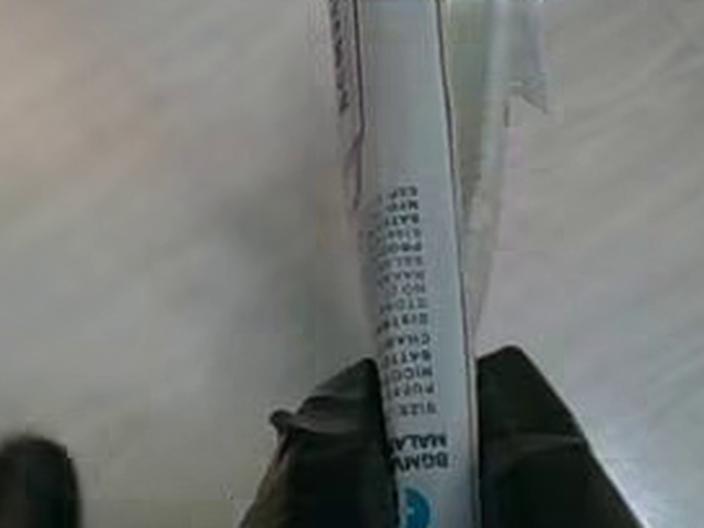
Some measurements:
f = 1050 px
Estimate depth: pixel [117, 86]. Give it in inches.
29.0 inches
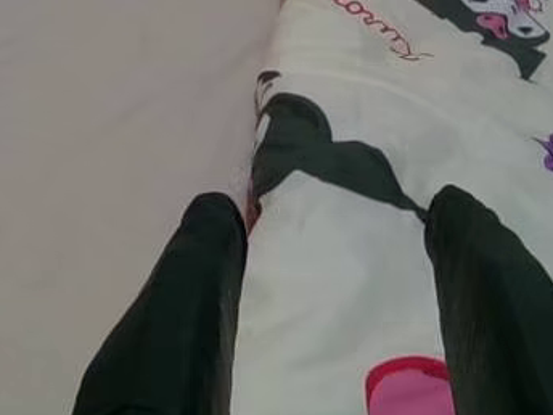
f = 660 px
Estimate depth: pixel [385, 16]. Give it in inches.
25.5 inches
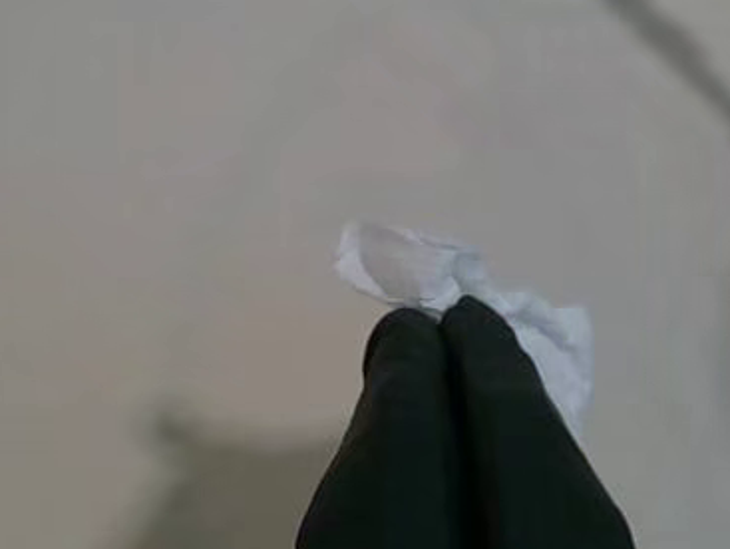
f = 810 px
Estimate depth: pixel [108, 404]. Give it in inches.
6.5 inches
